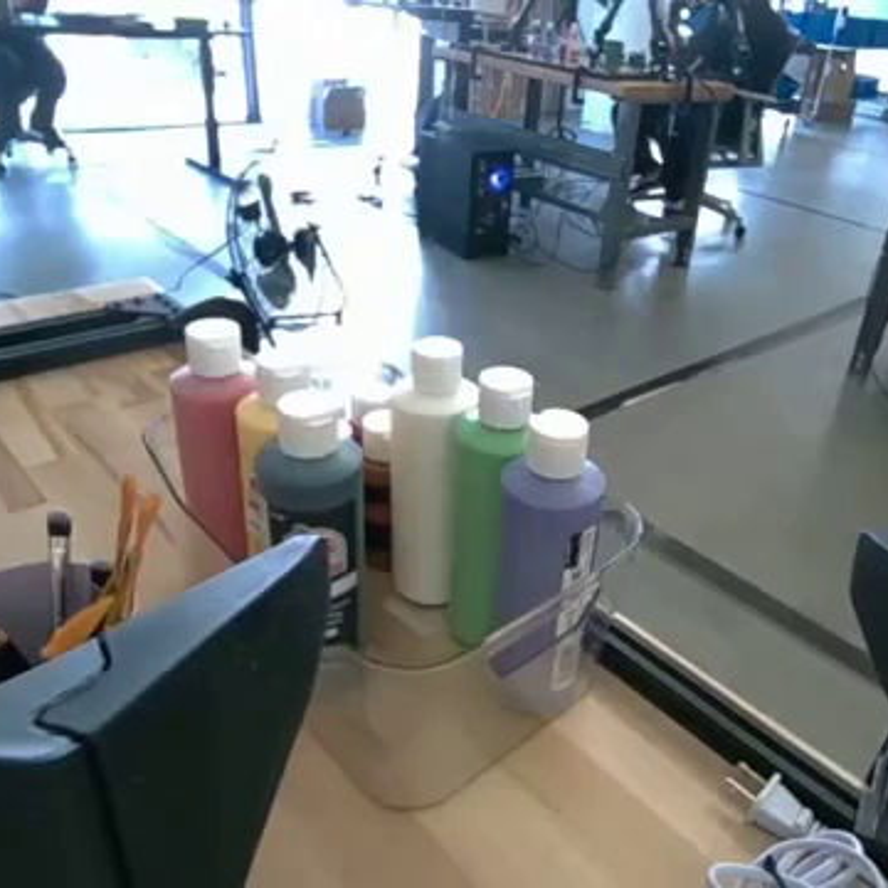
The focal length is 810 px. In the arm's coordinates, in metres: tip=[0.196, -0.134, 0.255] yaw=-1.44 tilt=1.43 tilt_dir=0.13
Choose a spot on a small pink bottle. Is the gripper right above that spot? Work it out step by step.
Small pink bottle: pixel (213, 381)
Where the gripper would land: below the picture
Error right in the picture ≈ -0.175 m
Error up in the picture ≈ 0.295 m
Picture right, in the arm's axes = (cos(yaw), sin(yaw)) = (cos(-1.44), sin(-1.44)) = (0.130, -0.991)
Picture up, in the arm's axes = (-sin(yaw), cos(yaw)) = (0.991, 0.130)
Move = error right × picture right + error up × picture up = -0.175 × (0.130, -0.991) + 0.295 × (0.991, 0.130) = (0.270, 0.212) m
Target = tip + move = (0.196, -0.134) + (0.270, 0.212) = (0.466, 0.078) m
Distance to move = √(0.270² + 0.212²) = 0.343 m
Lined up (within 0.02 m)? 0.343 ≥ 0.02, so no
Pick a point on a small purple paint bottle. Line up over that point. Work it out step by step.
Small purple paint bottle: pixel (553, 482)
Where the gripper would land: below the picture
Error right in the picture ≈ 0.003 m
Error up in the picture ≈ 0.224 m
Picture right, in the arm's axes = (cos(yaw), sin(yaw)) = (cos(-1.44), sin(-1.44)) = (0.130, -0.991)
Picture up, in the arm's axes = (-sin(yaw), cos(yaw)) = (0.991, 0.130)
Move = error right × picture right + error up × picture up = 0.003 × (0.130, -0.991) + 0.224 × (0.991, 0.130) = (0.222, 0.026) m
Target = tip + move = (0.196, -0.134) + (0.222, 0.026) = (0.418, -0.108) m
Distance to move = √(0.222² + 0.026²) = 0.224 m
Already lined up (within 0.02 m)? 0.224 ≥ 0.02, so no
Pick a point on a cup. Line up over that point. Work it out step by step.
Cup: pixel (11, 593)
Where the gripper would land: below the picture
Error right in the picture ≈ -0.205 m
Error up in the picture ≈ 0.152 m
Picture right, in the arm's axes = (cos(yaw), sin(yaw)) = (cos(-1.44), sin(-1.44)) = (0.130, -0.991)
Picture up, in the arm's axes = (-sin(yaw), cos(yaw)) = (0.991, 0.130)
Move = error right × picture right + error up × picture up = -0.205 × (0.130, -0.991) + 0.152 × (0.991, 0.130) = (0.124, 0.223) m
Target = tip + move = (0.196, -0.134) + (0.124, 0.223) = (0.320, 0.089) m
Distance to move = √(0.124² + 0.223²) = 0.255 m
Already lined up (within 0.02 m)? 0.255 ≥ 0.02, so no
